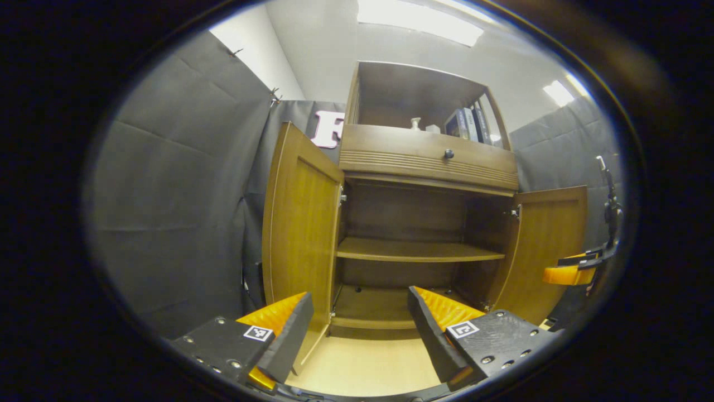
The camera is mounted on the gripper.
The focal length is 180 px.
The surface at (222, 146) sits 724 mm from the camera.
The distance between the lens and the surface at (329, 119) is 1112 mm.
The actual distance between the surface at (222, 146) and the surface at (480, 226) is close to 1315 mm.
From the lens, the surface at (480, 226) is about 582 mm away.
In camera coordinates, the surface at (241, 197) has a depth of 859 mm.
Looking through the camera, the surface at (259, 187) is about 913 mm away.
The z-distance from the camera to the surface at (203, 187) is 632 mm.
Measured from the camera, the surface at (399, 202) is 741 mm away.
